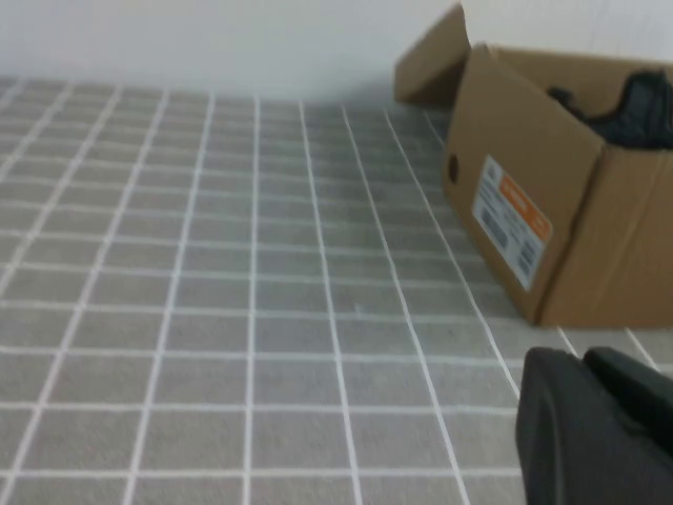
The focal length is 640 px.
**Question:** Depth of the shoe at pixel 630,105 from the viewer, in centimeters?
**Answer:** 49.8 centimeters

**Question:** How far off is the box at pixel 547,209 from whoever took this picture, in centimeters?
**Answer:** 38.6 centimeters

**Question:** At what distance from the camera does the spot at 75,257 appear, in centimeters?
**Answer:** 41.1 centimeters

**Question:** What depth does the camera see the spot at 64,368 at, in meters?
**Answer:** 0.326 meters

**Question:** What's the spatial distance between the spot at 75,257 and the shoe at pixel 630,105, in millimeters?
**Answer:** 421 millimeters

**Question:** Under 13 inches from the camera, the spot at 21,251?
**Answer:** no

